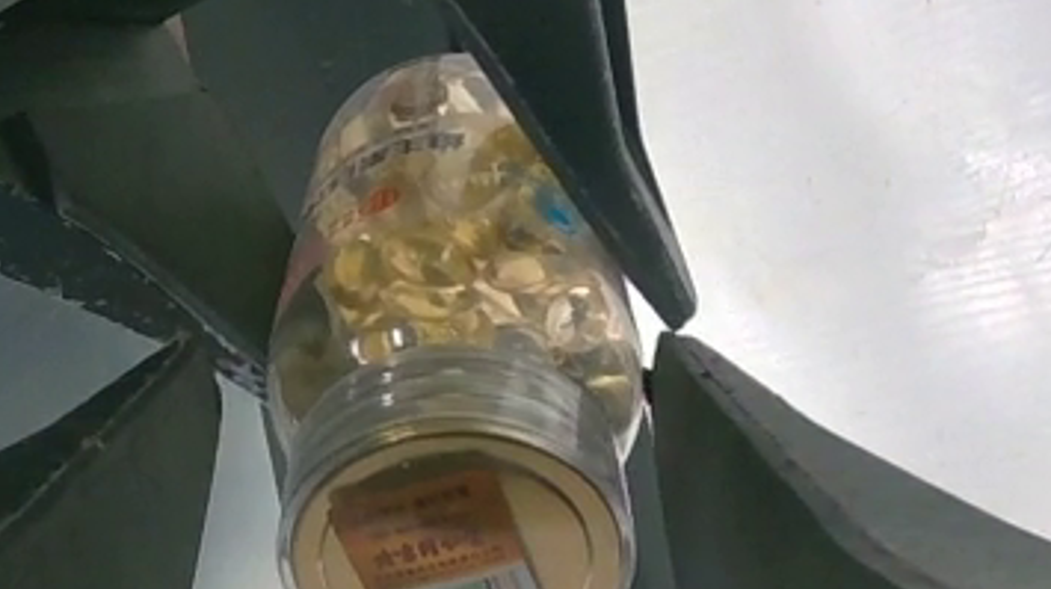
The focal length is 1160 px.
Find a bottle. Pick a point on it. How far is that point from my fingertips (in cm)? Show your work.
Where the fingertips would meet: pixel (434, 361), depth ≈ 14.9 cm
Bottle: pixel (457, 380), depth ≈ 13.1 cm
Forward = object depth - fingertip depth = 13.1 - 14.9 = -1.8 cm
Right of the fingertips ≈ 0.3 cm
Down from the fingertips ≈ 0.0 cm
Straight-line distance = √(forward² + right² + down²) = √((-1.8)² + 0.3² + 0.0²) = 1.8 cm
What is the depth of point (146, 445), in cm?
10.9
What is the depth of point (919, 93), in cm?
38.3
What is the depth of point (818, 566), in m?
0.082
